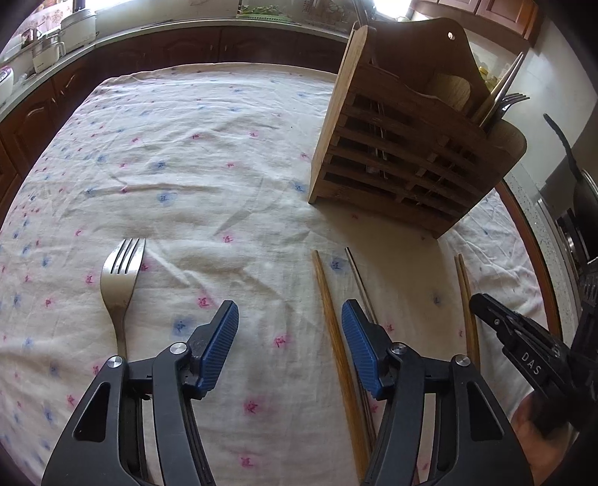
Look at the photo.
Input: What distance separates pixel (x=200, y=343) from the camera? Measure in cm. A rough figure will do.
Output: Roughly 8 cm from the viewpoint.
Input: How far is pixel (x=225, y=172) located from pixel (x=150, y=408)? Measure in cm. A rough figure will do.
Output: The distance is about 18 cm.
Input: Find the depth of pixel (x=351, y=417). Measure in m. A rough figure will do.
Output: 0.11 m, roughly.
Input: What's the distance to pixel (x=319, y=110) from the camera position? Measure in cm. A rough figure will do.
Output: Depth: 28 cm.
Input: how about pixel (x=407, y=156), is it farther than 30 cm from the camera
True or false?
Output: False
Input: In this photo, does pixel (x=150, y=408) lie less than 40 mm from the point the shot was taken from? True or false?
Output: False
